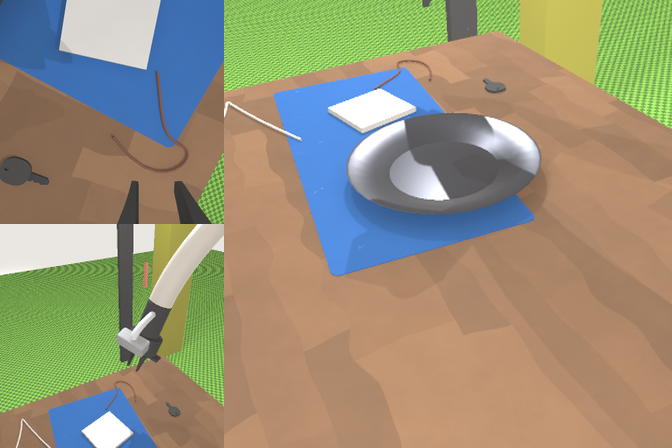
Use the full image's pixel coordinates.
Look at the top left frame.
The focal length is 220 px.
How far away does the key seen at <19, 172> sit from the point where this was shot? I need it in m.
0.229 m
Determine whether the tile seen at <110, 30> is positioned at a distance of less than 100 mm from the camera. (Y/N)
N
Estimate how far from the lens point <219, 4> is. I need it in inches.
9.0 in
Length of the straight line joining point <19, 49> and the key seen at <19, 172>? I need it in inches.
4.6 in
